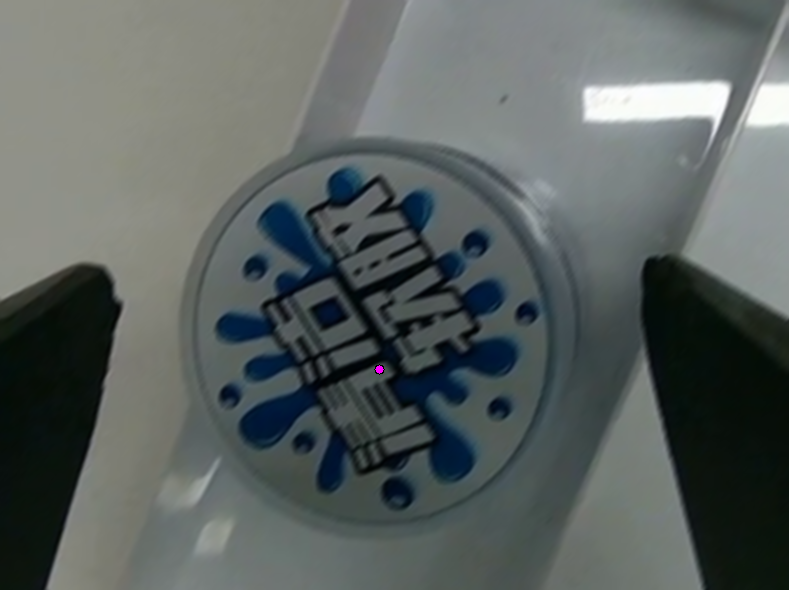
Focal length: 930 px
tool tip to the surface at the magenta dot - 14 mm
